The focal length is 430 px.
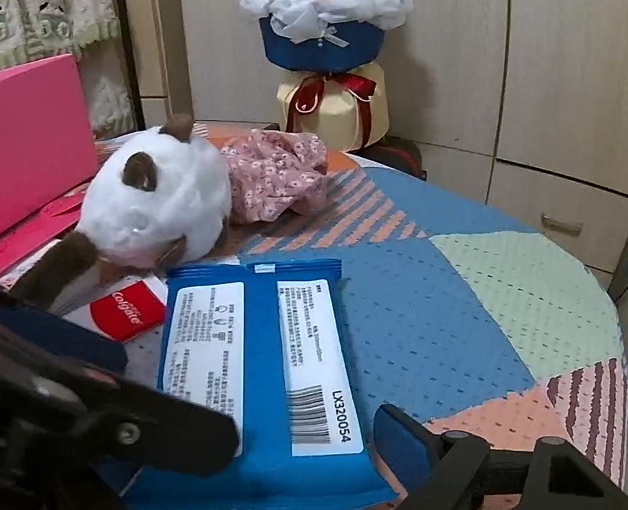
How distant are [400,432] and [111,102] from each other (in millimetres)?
1295

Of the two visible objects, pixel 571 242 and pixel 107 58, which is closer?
pixel 571 242

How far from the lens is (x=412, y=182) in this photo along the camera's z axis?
0.351 m

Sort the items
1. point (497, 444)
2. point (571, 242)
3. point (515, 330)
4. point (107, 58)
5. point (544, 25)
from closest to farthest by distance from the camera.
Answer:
point (497, 444)
point (515, 330)
point (544, 25)
point (571, 242)
point (107, 58)

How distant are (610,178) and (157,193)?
0.892 metres

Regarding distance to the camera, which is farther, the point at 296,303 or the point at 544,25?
the point at 544,25

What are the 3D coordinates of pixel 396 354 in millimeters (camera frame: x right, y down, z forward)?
(36, 42, 185)

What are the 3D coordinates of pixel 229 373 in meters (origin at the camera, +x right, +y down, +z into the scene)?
(-0.029, 0.040, 0.144)

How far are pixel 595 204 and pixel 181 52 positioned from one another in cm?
111.4

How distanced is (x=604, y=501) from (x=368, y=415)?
10.8 centimetres

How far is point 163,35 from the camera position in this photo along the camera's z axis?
41.52 inches

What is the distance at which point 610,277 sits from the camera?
85.1cm

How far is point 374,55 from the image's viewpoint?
2.112 feet

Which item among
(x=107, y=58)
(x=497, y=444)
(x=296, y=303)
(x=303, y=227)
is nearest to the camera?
(x=497, y=444)

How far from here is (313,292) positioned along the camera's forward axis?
0.609 ft

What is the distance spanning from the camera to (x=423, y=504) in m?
0.063

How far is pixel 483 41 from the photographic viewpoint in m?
0.719

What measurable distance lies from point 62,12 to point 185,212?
3.570ft

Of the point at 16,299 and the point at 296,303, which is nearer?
the point at 16,299

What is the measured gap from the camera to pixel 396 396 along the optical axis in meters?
0.166

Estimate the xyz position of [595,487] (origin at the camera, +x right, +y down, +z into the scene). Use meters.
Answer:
(0.057, 0.042, 0.064)

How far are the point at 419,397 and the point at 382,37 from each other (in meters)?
0.619

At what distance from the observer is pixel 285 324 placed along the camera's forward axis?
16.7 centimetres
